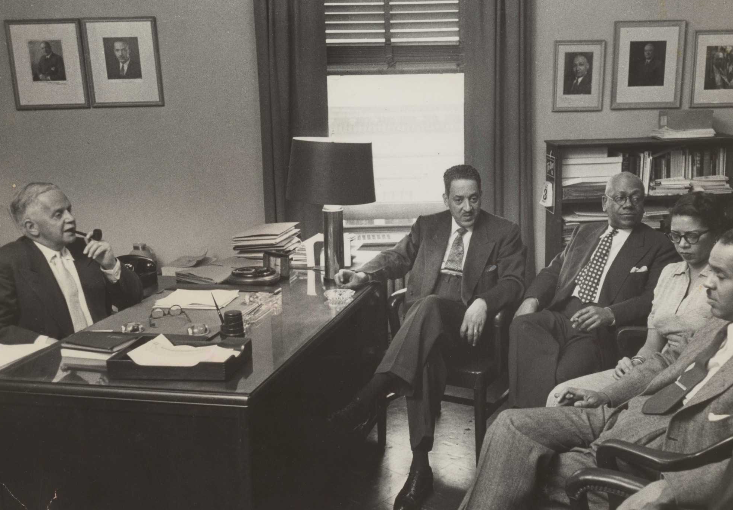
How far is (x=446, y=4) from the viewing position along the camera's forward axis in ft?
14.2

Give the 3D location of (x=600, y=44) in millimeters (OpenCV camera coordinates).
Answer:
(1472, -1324, 4257)

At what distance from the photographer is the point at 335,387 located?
9.67 ft

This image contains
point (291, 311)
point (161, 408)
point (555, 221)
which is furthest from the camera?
point (555, 221)

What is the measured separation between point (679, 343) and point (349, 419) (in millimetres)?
1268

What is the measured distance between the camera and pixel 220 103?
14.4 ft

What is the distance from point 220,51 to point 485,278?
7.55 ft

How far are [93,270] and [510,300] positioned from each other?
1.84 m

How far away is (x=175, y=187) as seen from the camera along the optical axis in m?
4.51

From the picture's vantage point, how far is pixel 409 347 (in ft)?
9.24

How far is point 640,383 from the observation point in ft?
7.65

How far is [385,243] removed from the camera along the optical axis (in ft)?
14.9

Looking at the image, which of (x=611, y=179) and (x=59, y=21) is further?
(x=59, y=21)

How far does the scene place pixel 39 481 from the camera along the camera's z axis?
2.06 m

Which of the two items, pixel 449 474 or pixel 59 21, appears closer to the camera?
pixel 449 474

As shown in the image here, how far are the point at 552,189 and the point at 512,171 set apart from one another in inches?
11.2

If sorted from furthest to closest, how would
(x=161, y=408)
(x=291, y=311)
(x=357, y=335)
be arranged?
(x=357, y=335) > (x=291, y=311) > (x=161, y=408)

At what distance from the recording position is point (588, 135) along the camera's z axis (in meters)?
4.36

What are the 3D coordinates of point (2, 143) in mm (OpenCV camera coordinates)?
(-2340, -715, 4449)

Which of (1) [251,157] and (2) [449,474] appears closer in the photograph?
(2) [449,474]

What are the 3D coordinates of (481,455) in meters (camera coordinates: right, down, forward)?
(0.36, 0.63, 2.16)

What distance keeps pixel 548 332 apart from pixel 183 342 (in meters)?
1.60

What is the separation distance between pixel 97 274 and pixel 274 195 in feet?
5.16
